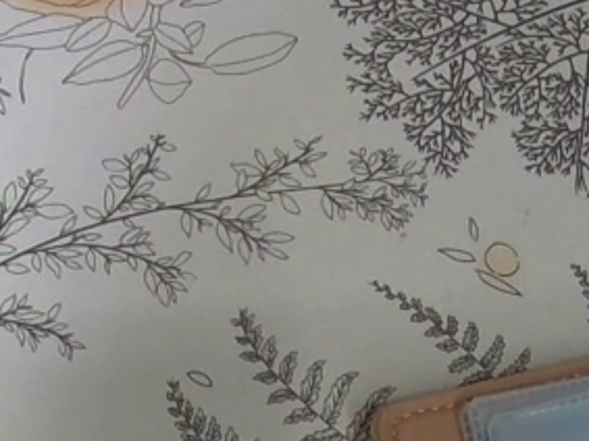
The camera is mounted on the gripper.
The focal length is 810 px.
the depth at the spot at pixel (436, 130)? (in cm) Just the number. 18.3
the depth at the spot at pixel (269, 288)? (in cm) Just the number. 16.5
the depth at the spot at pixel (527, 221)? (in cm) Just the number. 18.2
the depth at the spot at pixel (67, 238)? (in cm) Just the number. 15.8
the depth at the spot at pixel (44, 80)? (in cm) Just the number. 16.6
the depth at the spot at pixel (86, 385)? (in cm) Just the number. 15.0
